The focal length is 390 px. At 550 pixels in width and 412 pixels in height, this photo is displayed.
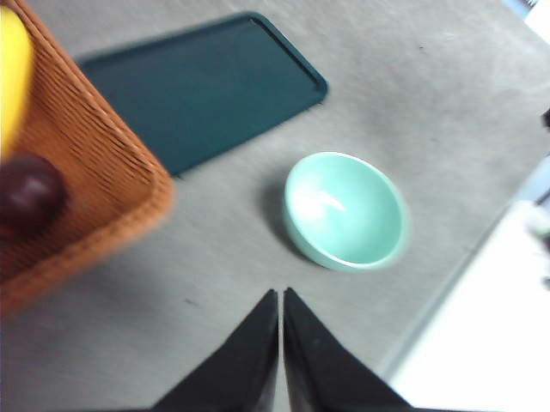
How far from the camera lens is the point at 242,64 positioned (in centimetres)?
48.4

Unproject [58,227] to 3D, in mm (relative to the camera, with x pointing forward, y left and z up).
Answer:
(318, 180, -17)

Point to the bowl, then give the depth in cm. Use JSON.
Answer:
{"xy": [345, 210], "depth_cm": 42.8}

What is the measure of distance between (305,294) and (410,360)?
115 mm

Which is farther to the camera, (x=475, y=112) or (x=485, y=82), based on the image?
(x=485, y=82)

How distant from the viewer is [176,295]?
32.9 cm

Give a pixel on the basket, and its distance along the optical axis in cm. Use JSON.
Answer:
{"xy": [94, 184], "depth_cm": 34.4}

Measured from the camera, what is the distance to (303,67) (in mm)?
514

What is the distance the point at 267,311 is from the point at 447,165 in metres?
0.478

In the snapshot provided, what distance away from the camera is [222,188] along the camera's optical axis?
394mm

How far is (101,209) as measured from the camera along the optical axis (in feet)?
1.103

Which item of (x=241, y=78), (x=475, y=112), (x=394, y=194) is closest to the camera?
(x=394, y=194)

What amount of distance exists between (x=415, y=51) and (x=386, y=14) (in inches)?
3.43

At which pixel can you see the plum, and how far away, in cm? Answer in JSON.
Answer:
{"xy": [27, 196], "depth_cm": 26.8}

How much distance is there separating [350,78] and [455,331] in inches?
13.67

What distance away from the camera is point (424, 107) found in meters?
0.564

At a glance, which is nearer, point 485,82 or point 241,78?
point 241,78

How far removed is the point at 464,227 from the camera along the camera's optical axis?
1.555 ft

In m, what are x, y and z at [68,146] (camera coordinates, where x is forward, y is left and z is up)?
(0.353, 0.191, 0.054)

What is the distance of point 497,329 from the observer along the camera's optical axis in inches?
16.35
